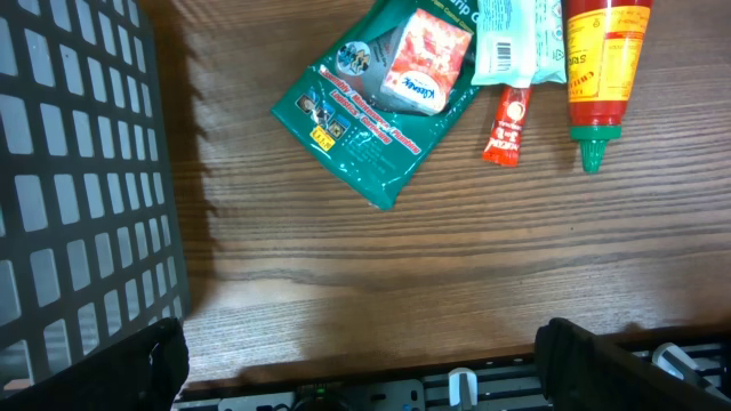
[request] Which side edge of the image does the green package fail to be nearer to than the green lid, left or right? Answer in JSON.
[reply] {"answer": "right"}
[request] To push the green lid aside, should the gripper travel along the right or left part of the frame? Answer in JSON.
[reply] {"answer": "right"}
